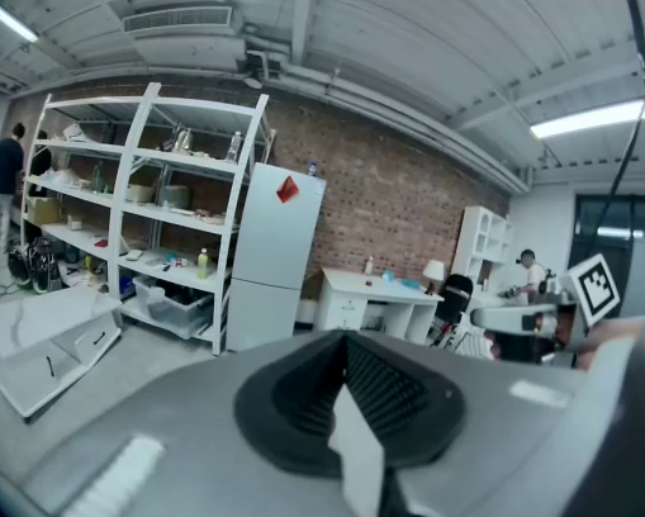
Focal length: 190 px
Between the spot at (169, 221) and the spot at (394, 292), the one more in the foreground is the spot at (169, 221).
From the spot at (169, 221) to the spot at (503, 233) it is 425 centimetres.
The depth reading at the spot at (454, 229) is 247 centimetres.
